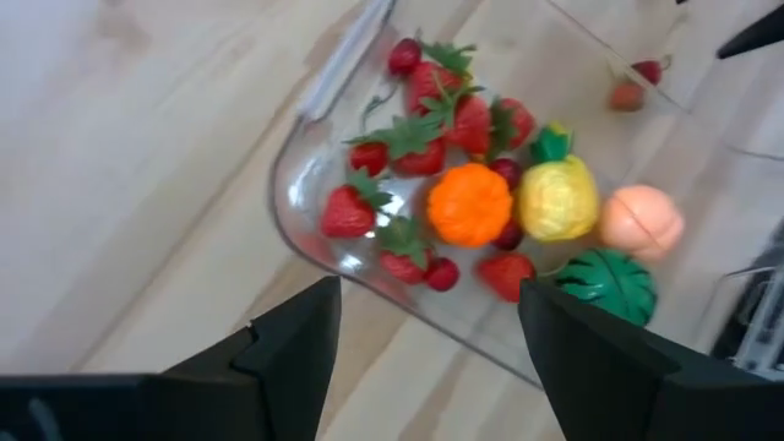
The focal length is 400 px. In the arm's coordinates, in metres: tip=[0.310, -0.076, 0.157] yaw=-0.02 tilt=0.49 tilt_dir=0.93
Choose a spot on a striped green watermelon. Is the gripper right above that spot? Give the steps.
Striped green watermelon: pixel (603, 277)
Going straight down, the gripper lands at: (343, 264)
Gap right in the picture ~ 0.145 m
Gap up in the picture ~ -0.008 m
Picture right, in the arm's axes = (cos(yaw), sin(yaw)) = (cos(-0.02), sin(-0.02)) = (1.000, -0.020)
Picture up, in the arm's axes = (-sin(yaw), cos(yaw)) = (0.020, 1.000)
Move = gap right * picture right + gap up * picture up = 0.145 * (1.000, -0.020) + (-0.008) * (0.020, 1.000) = (0.145, -0.011) m
Target = tip + move = (0.310, -0.076) + (0.145, -0.011) = (0.455, -0.087) m
Length of the move = sqrt(0.145**2 + (-0.011)**2) = 0.145 m
Lined up (within 0.02 m)? 0.145 >= 0.02, so no
